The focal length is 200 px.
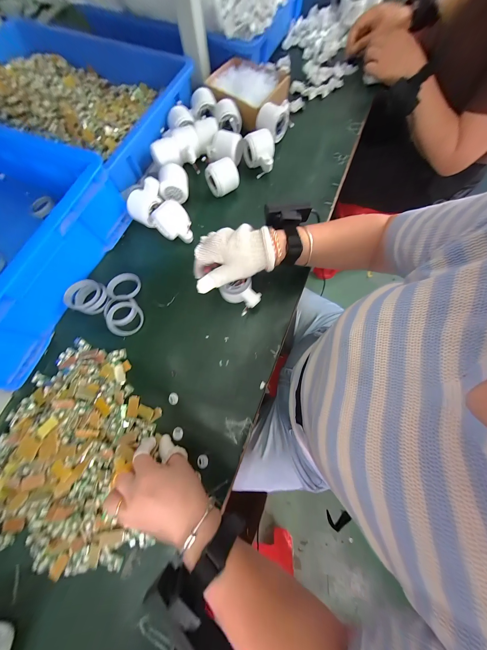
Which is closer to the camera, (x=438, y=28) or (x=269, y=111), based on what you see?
(x=269, y=111)

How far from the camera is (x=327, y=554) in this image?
0.867 meters

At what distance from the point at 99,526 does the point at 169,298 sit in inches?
14.29

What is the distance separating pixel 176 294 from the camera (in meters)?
0.404

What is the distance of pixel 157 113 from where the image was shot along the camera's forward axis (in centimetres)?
44.4

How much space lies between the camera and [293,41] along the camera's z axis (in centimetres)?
63.6

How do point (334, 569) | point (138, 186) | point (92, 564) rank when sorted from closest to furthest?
point (92, 564), point (138, 186), point (334, 569)

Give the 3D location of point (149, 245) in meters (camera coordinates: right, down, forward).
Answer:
(-0.201, -0.170, 0.437)

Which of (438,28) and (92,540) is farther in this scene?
(438,28)

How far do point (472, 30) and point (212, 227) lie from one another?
32.47 inches

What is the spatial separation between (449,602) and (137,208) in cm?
61.9

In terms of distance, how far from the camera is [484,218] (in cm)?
18.7

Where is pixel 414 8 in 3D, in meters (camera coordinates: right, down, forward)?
(0.489, -0.907, 0.587)

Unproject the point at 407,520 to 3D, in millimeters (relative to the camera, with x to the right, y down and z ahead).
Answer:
(130, 155, 163)

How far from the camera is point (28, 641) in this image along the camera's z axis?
0.277m

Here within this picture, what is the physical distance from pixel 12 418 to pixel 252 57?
3.140 feet

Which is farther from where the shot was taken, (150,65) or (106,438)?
(150,65)

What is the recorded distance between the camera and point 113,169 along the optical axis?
0.408 meters

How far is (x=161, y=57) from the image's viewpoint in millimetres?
487

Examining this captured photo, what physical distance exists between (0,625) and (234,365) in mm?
470

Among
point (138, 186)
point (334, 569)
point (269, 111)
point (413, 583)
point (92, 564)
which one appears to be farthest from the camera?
point (334, 569)

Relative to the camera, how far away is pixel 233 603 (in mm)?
207

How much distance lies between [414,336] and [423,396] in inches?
2.19
